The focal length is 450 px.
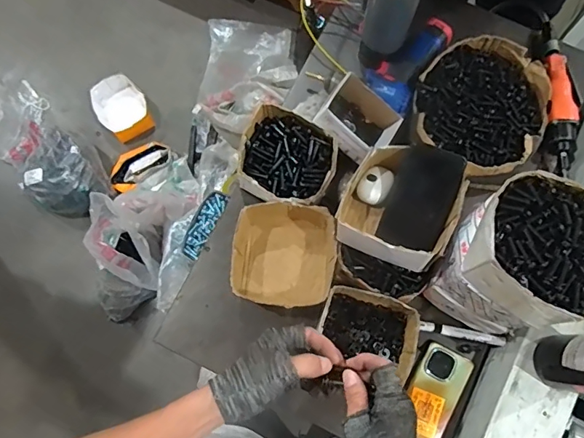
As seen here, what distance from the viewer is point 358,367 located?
1.505ft

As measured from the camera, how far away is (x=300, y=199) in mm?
694

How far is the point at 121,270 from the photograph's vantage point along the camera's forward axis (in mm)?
1204

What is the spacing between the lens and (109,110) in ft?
4.853

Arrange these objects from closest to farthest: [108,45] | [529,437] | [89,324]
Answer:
[529,437]
[89,324]
[108,45]

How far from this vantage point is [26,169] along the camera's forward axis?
1.329 meters

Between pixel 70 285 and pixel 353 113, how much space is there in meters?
0.980

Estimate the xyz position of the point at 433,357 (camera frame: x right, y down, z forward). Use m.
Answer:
(0.223, 0.218, 0.679)

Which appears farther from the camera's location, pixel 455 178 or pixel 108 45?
pixel 108 45

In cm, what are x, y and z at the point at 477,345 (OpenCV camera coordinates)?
(29.3, 20.0, 68.4)

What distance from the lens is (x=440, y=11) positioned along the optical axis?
0.846 m

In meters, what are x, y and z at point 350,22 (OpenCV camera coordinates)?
(0.110, -0.357, 0.861)

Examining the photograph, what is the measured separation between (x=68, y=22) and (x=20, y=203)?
630 millimetres

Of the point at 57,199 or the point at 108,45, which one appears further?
the point at 108,45

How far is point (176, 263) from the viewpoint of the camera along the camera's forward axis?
1070 millimetres

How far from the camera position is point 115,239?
4.257 ft

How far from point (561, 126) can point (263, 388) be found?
647 millimetres

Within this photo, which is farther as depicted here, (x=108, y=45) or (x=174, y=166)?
(x=108, y=45)

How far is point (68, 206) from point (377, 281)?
1.051 metres

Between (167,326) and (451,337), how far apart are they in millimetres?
448

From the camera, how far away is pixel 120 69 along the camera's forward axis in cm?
154.2

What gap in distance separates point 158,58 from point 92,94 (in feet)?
0.828

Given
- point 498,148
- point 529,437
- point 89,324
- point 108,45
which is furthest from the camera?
point 108,45
